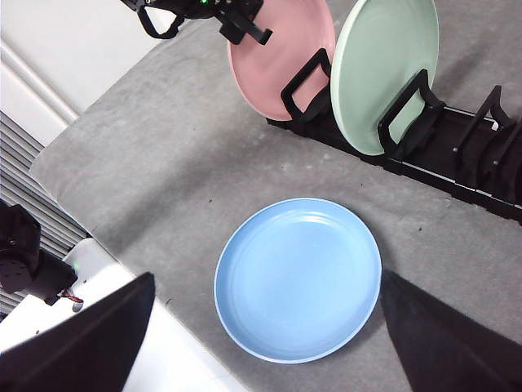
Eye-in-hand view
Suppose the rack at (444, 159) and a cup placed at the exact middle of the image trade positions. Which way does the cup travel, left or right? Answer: right
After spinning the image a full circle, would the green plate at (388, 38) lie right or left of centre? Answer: right
